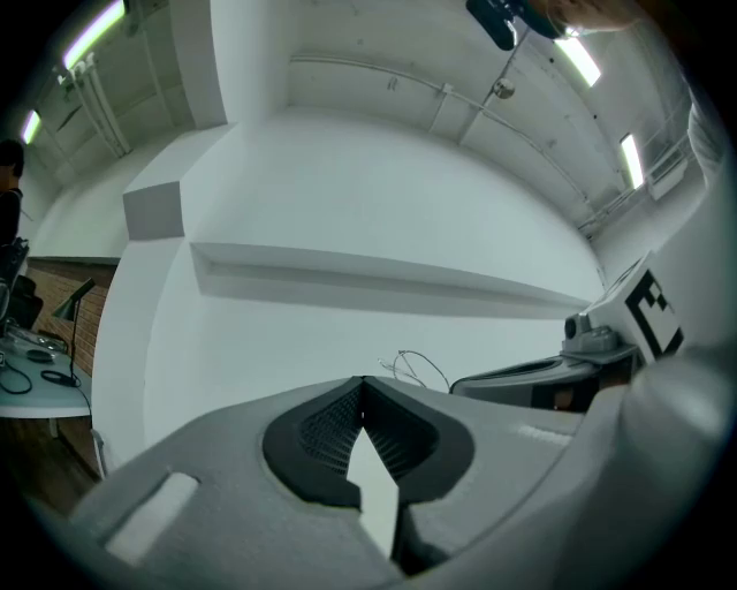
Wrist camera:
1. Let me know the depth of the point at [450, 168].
About 104.3 cm.
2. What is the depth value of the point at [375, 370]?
About 59.7 cm.
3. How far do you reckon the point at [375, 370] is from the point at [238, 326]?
About 53.0 cm.
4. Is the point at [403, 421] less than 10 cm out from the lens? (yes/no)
Yes.
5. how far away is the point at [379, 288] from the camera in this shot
About 72.0 cm.
